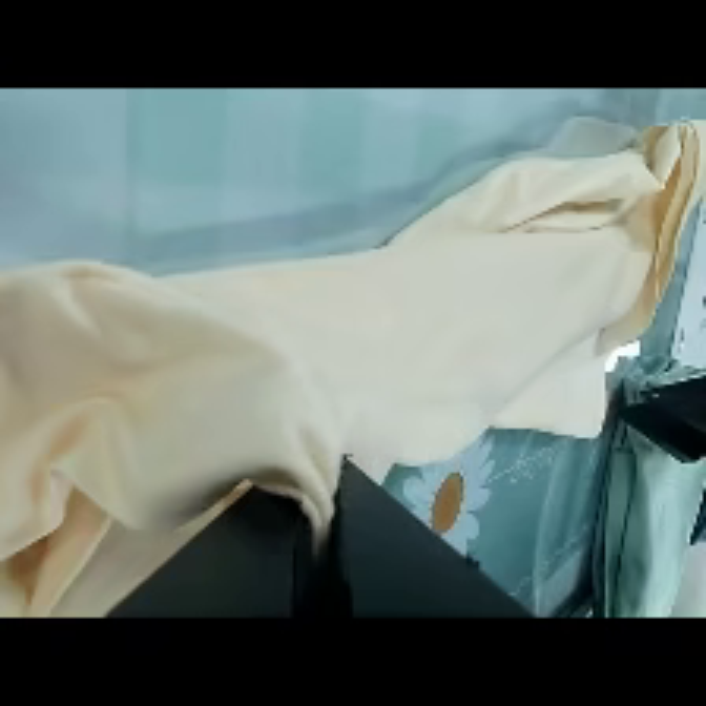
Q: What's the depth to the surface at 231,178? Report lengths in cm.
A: About 25.4 centimeters from the camera.
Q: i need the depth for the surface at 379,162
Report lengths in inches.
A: 12.5 inches or so.
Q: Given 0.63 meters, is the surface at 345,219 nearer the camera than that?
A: Yes
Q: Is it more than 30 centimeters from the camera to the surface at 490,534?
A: Yes
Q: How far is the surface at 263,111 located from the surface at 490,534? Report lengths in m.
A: It comes to 0.336 meters.
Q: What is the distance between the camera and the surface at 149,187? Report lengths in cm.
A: 22.8 centimeters, roughly.
